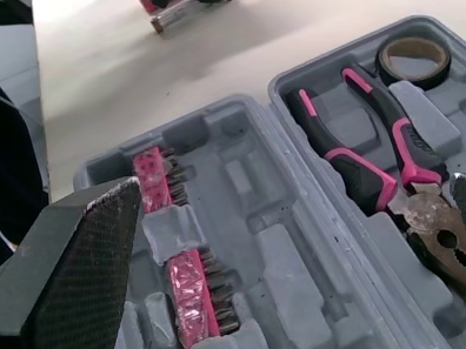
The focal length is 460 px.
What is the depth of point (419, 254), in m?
0.20
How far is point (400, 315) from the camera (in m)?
0.19
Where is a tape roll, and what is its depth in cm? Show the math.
Pixel: (412, 47)
Endpoints: (378, 57), (449, 66)
Size in the image = √((449 - 378)² + (66 - 57)²) = 72 px
True size ≈ 4.2 cm
Depth = focal length × true size / size in the image = 460 × 4.2 / 72 = 26.8 cm
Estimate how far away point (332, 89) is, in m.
0.29
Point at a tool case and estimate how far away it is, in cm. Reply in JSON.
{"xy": [341, 310], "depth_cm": 19.7}
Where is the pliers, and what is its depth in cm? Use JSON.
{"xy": [425, 216], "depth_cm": 21.2}
